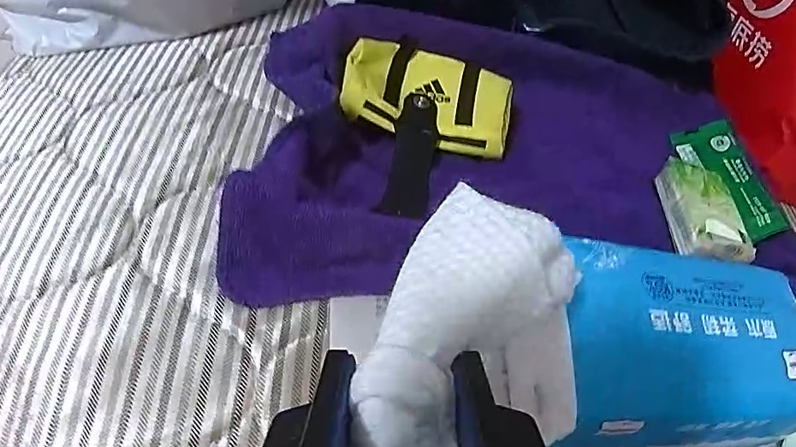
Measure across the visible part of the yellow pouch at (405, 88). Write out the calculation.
Actual size ≈ 10.4 cm
Edge pixels: (345, 68), (507, 123)
Apparent size = √((507 - 345)² + (123 - 68)²) = 171 px
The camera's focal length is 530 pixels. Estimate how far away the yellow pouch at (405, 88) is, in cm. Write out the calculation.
Distance from the camera = focal length × actual size / apparent size = 530 × 10.4 / 171 = 32.2 cm
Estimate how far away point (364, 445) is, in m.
0.102
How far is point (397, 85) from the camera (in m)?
0.323
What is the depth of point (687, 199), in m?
0.298
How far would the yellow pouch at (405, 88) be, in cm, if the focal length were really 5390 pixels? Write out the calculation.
Distance from the camera = focal length × actual size / apparent size = 5390 × 10.4 / 171 = 327.8 cm
